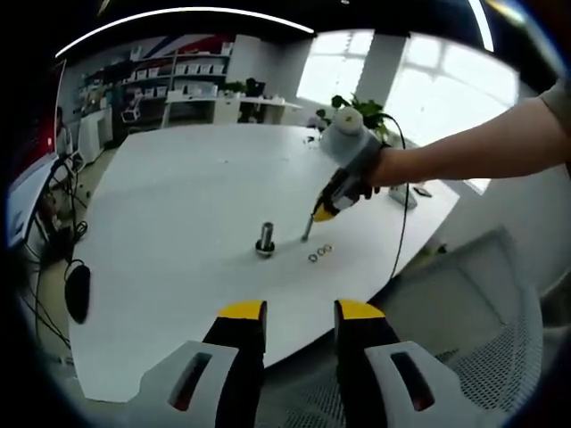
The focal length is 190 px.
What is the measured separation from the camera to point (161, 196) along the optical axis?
0.397 m

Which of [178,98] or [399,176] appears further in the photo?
[178,98]

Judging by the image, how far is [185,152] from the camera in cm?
62.3

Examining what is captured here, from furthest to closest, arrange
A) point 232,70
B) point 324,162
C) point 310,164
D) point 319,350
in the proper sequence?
1. point 232,70
2. point 324,162
3. point 310,164
4. point 319,350

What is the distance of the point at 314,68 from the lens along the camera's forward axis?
3.410m

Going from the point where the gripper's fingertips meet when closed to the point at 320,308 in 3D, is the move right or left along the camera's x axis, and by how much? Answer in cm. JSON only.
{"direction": "right", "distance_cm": 4.2}

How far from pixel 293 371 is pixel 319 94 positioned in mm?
4535

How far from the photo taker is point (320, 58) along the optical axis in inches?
125.42

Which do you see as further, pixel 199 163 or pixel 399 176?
pixel 199 163

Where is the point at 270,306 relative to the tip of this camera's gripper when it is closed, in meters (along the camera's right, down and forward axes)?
(-0.038, 0.087, 0.145)

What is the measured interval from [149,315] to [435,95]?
3.386 m

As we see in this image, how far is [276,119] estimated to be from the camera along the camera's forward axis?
314.3cm

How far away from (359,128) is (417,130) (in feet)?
9.788

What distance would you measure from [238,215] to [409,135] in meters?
3.041

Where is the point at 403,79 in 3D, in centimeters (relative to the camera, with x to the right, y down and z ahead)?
(172.3, -221.7, 206.9)

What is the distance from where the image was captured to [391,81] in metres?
2.267

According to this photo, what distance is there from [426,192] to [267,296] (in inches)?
42.55

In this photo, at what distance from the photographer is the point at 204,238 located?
340 millimetres

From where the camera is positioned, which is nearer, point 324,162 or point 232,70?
point 324,162

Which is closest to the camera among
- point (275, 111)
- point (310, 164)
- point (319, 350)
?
point (319, 350)

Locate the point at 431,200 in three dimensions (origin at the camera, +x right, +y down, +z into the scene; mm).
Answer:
(761, -98, 871)

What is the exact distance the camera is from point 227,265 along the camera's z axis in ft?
1.011

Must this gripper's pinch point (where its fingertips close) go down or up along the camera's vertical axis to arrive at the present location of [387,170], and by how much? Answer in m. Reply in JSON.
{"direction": "up", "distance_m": 0.117}

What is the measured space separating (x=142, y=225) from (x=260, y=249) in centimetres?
27.7

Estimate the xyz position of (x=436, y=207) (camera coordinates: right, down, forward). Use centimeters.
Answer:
(74.8, -5.5, 80.9)

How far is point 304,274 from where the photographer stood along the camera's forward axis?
33.4cm

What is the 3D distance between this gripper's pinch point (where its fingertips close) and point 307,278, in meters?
0.213
